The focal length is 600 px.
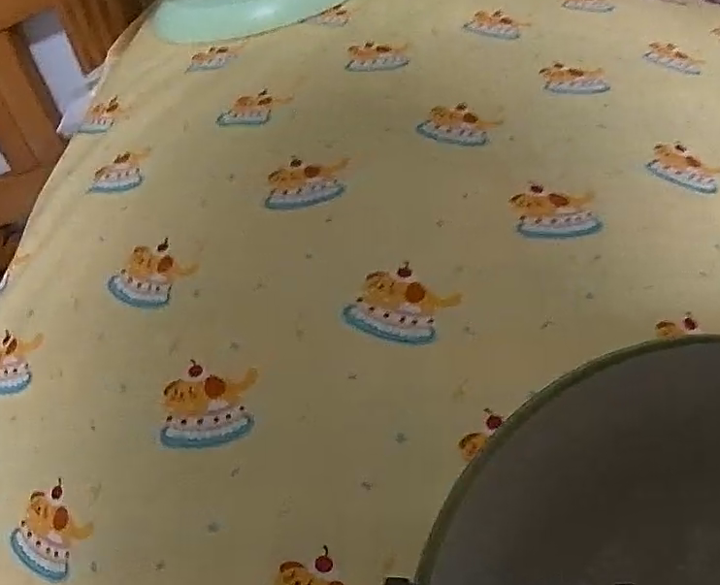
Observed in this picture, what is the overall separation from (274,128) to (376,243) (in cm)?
10.6

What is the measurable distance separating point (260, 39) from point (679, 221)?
0.291 metres

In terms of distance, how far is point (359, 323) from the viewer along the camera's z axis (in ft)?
0.750

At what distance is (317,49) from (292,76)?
0.104ft

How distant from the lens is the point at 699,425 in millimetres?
107

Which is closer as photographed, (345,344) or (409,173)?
(345,344)

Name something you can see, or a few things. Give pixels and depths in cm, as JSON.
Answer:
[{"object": "wide grey bowl", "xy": [693, 482], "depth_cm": 10.9}]

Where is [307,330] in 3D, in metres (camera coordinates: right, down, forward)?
(-0.020, 0.014, 0.230)

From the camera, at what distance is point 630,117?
292 mm

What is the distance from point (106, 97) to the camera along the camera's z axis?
0.369 metres

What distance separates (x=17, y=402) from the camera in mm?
233

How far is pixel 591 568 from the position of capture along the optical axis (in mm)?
110

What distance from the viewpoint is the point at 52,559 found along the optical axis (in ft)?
0.619

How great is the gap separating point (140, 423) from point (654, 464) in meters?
0.183

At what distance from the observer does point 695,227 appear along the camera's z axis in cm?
24.0

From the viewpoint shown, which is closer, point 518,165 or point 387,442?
point 387,442

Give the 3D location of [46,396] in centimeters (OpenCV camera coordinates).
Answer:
(-13.8, 3.5, 23.2)

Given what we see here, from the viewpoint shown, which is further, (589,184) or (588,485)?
(589,184)
